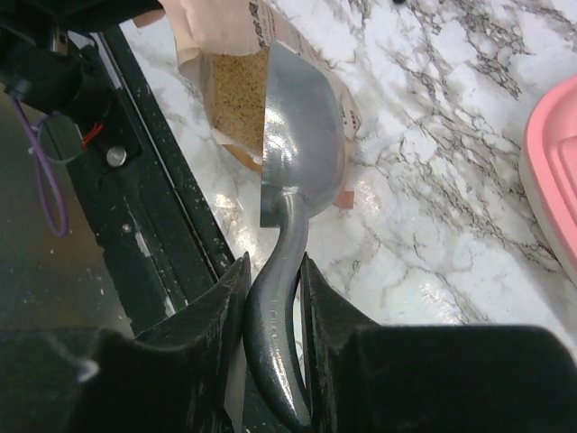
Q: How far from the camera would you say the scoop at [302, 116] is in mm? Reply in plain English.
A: Judging by eye, the scoop at [302, 116] is 158 mm from the camera.
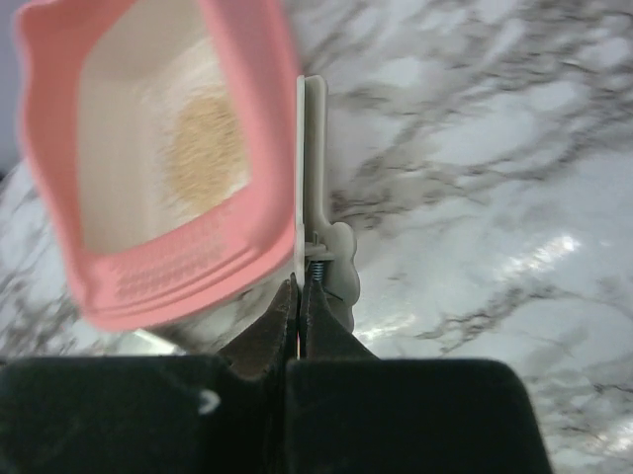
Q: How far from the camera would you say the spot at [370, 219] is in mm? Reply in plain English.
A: Judging by eye, the spot at [370, 219] is 336 mm from the camera.
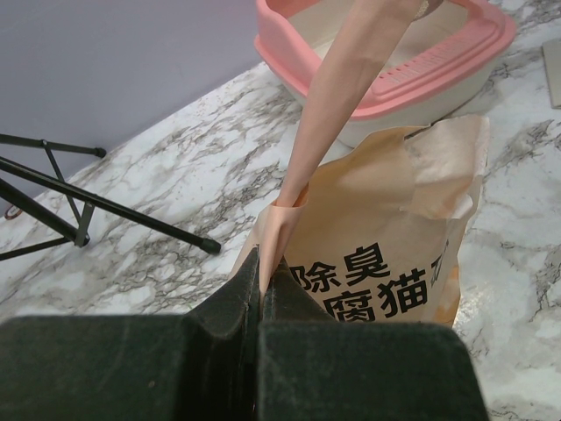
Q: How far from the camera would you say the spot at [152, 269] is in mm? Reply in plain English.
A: Judging by eye, the spot at [152, 269] is 465 mm from the camera.
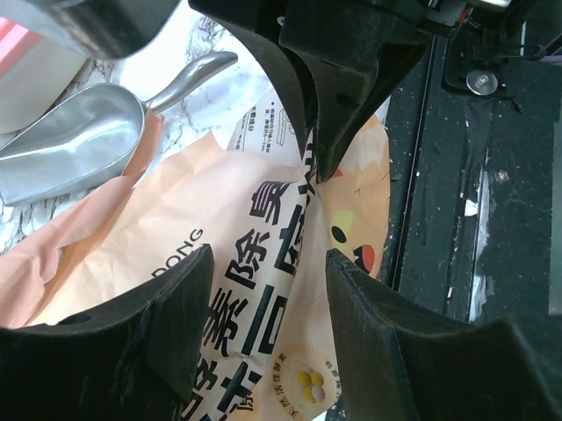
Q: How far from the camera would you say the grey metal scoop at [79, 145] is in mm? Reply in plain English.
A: Judging by eye, the grey metal scoop at [79, 145] is 322 mm from the camera.
